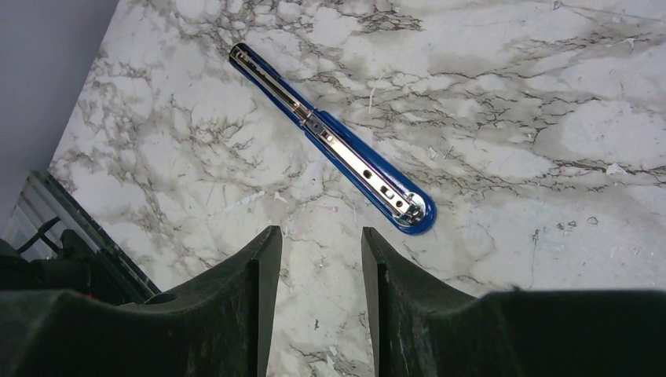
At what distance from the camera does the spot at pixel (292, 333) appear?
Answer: Around 12.6 inches.
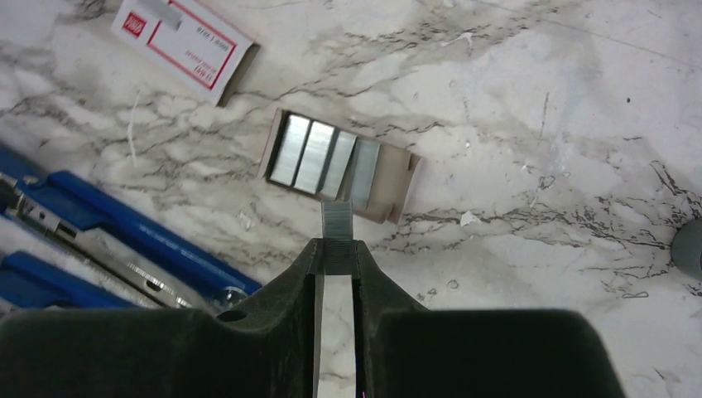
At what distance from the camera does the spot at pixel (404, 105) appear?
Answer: Around 7.3 inches.
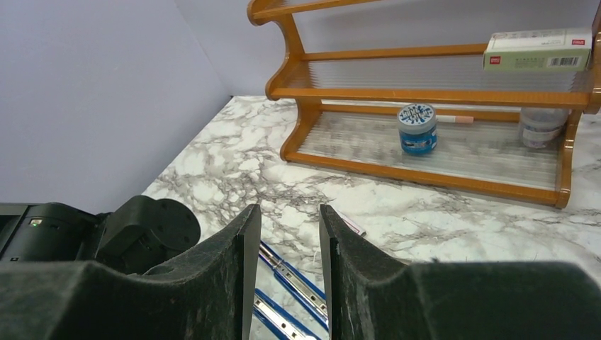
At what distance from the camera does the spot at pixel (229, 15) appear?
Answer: Around 30.3 inches.
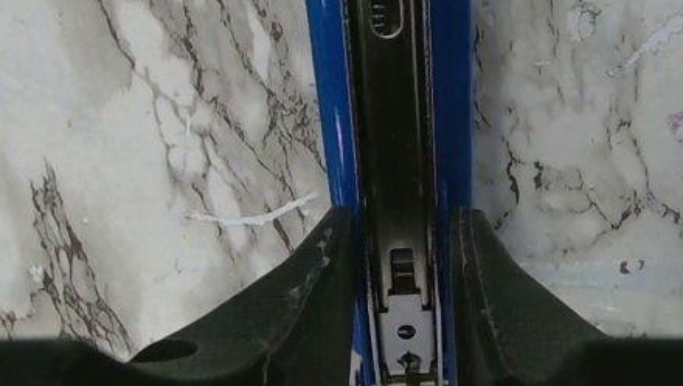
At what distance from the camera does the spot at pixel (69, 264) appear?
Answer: Around 8.9 inches.
